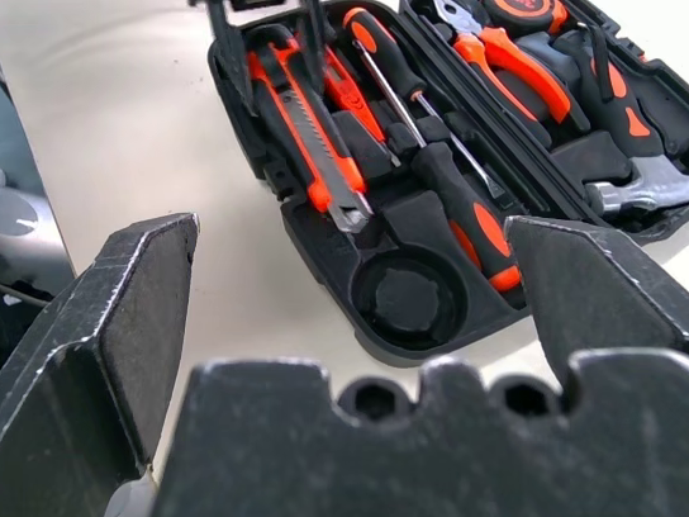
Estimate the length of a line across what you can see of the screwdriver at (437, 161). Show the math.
Real span ≈ 2.4 cm
Edge pixels: (417, 175), (451, 153)
Span in the image = √((451 - 417)² + (175 - 153)²) = 40 px
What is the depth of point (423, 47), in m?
0.334
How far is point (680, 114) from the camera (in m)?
0.328
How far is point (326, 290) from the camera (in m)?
0.259
